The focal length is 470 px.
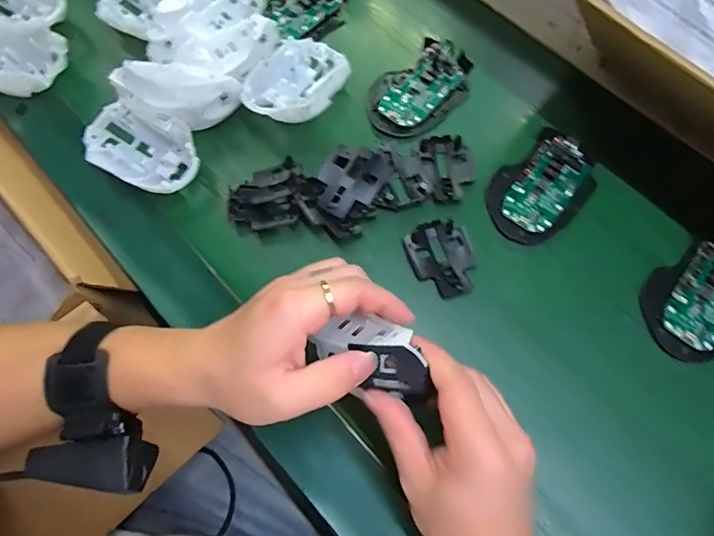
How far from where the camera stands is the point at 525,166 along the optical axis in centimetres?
41.7

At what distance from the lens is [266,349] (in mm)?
259

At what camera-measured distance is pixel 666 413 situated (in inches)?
13.86

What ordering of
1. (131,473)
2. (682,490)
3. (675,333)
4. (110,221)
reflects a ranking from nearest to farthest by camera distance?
(131,473) < (682,490) < (675,333) < (110,221)

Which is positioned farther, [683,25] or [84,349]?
[683,25]

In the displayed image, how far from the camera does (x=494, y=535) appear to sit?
25.8 cm

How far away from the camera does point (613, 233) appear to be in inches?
15.89

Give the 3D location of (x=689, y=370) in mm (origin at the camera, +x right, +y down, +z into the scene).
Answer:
(257, 79, 364)

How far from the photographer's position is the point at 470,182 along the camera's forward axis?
41.7cm

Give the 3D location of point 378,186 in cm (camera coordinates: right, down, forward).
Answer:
(1.9, -7.1, 40.7)

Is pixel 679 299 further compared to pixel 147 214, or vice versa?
pixel 147 214

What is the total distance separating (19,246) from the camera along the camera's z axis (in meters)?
0.671

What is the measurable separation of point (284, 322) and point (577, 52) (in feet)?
1.411

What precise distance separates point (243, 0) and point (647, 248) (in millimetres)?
420

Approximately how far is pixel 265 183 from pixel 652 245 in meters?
0.341

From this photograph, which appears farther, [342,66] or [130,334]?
[342,66]

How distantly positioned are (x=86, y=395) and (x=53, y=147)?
28.2 centimetres

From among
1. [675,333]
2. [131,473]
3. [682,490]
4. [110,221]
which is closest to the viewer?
[131,473]

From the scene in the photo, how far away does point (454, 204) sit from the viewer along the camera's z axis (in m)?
0.411

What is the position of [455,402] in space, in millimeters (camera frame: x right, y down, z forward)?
(56, 76, 266)

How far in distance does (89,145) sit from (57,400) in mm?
243

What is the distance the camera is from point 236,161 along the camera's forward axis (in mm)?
473

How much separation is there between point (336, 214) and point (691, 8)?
0.313 meters
